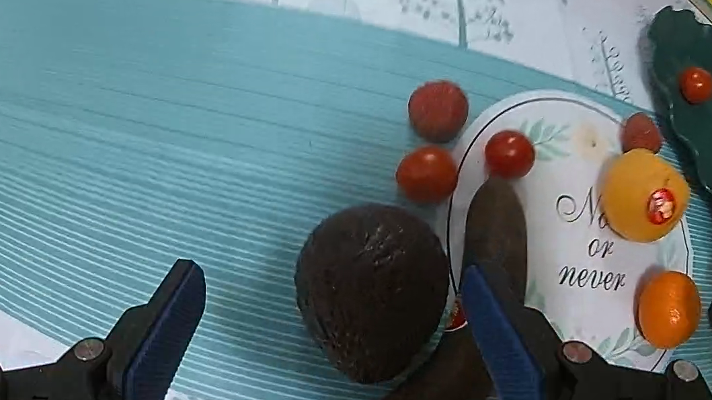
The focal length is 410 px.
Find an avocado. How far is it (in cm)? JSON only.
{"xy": [373, 273], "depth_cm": 13.1}
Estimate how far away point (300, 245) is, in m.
0.190
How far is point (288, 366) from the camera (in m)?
0.166
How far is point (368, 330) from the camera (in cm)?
12.9
